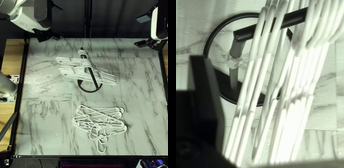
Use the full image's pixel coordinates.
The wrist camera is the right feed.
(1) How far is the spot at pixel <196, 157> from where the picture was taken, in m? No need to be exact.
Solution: Approximately 0.10m.
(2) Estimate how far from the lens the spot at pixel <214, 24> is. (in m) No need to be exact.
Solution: Approximately 0.71m.
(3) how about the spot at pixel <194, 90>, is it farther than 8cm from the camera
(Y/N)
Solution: Y.
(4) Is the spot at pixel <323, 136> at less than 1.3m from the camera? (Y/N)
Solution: Y.
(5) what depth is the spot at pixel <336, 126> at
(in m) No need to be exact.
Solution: Approximately 0.69m.
